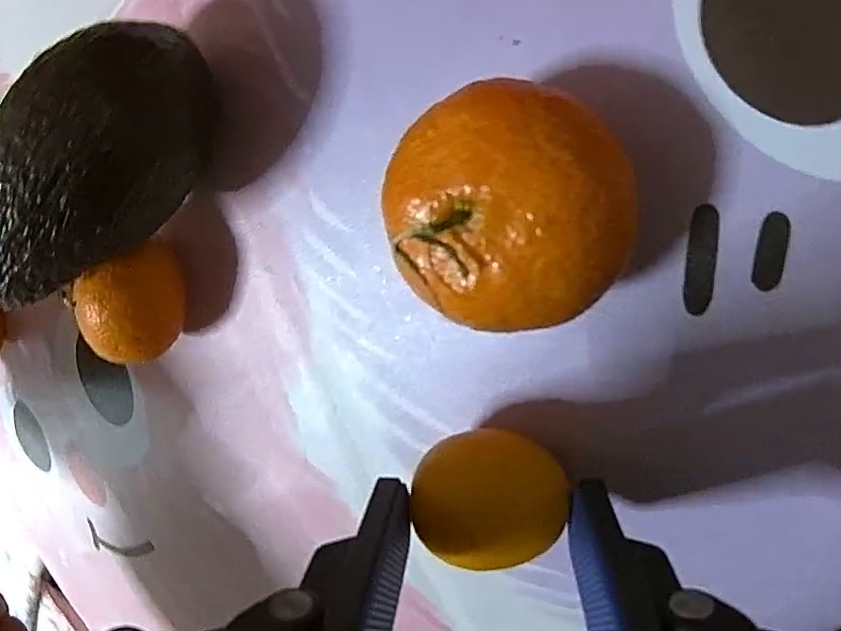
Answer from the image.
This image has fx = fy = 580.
Input: open gripper how much for the small orange at (509, 202) in centimetres? Answer in JSON.
Output: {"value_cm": 4.1}
Input: Can you tell how far the small orange at (509, 202) is from the camera in centimetres? Answer in JSON.
Output: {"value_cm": 8.3}
Input: Between the mandarin at (131, 300) and the small orange at (509, 202), how far is it in centimetres? Answer in JSON.
Output: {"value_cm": 10.9}
